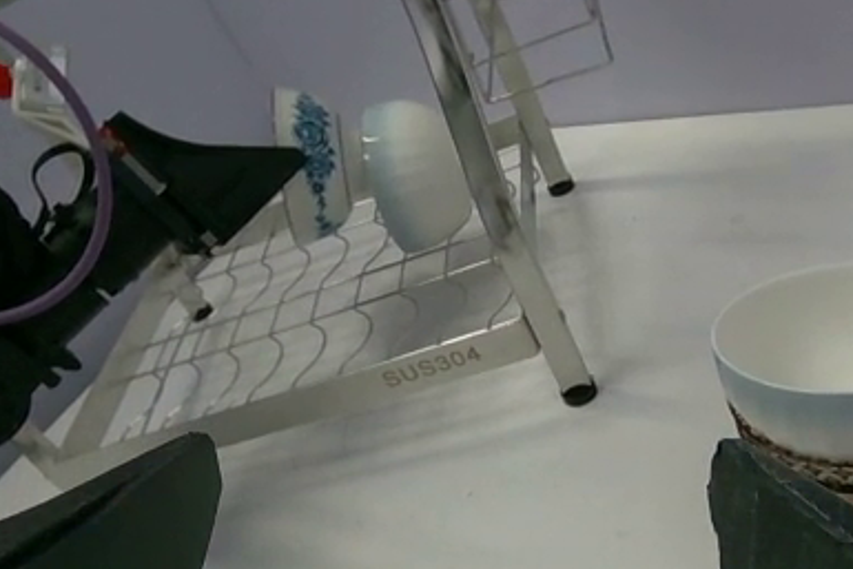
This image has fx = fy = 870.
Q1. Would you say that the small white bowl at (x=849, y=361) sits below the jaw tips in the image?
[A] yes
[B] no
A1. [B] no

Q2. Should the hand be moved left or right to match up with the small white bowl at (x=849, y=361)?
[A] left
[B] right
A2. [B] right

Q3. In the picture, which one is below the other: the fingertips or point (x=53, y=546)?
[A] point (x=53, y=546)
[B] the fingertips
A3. [A] point (x=53, y=546)

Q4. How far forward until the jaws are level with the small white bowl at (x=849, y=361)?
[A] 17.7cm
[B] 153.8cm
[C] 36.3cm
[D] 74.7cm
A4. [A] 17.7cm

